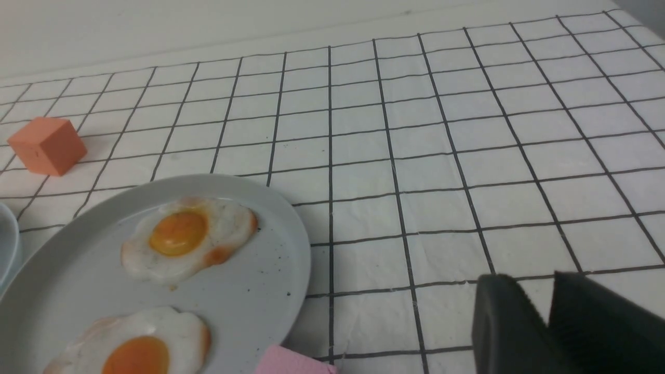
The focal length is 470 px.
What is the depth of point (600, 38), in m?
0.459
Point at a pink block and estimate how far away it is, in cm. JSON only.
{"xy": [282, 360], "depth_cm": 22.4}
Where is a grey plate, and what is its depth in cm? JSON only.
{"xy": [72, 287], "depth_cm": 30.4}
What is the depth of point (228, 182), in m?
0.341
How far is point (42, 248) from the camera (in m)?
0.307
